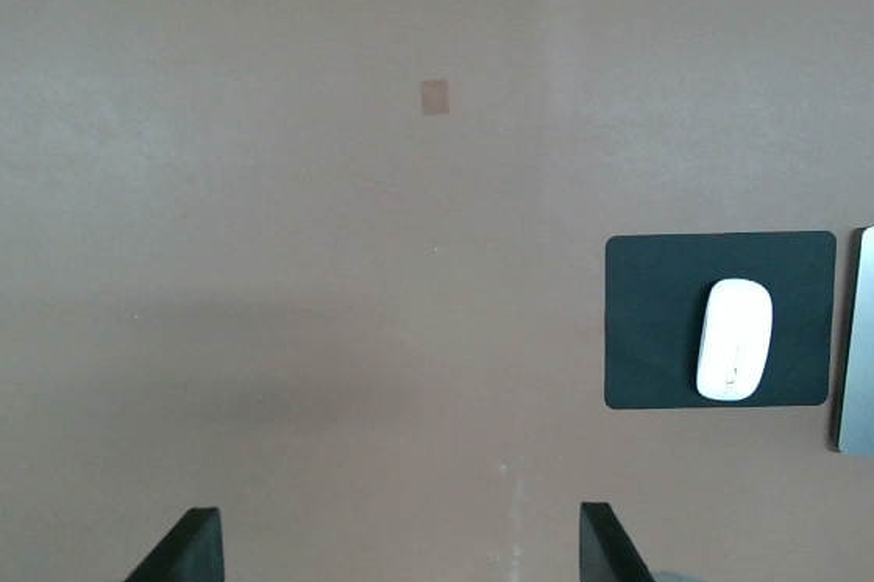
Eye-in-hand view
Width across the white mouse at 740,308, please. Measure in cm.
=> About 5.9 cm.
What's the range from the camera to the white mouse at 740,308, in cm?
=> Around 53.4 cm.
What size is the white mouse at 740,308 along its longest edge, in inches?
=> About 4.4 in.
